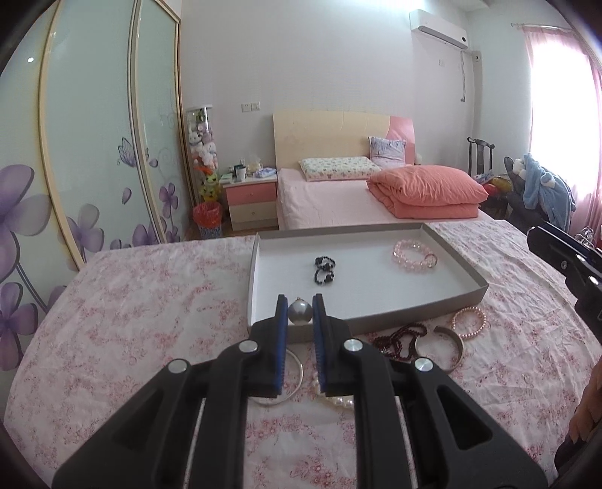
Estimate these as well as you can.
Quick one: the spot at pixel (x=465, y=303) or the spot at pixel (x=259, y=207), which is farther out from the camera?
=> Between the spot at pixel (x=259, y=207) and the spot at pixel (x=465, y=303), the more distant from the lens is the spot at pixel (x=259, y=207).
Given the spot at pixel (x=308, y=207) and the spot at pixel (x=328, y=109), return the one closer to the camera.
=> Between the spot at pixel (x=308, y=207) and the spot at pixel (x=328, y=109), the one that comes first in depth is the spot at pixel (x=308, y=207).
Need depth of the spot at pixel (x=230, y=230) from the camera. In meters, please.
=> Relative to the camera, the spot at pixel (x=230, y=230) sits at a depth of 2.07 m.
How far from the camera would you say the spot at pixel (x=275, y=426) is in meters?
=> Measured from the camera, the spot at pixel (x=275, y=426) is 0.16 m away.
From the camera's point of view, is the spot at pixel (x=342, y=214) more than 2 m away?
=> no
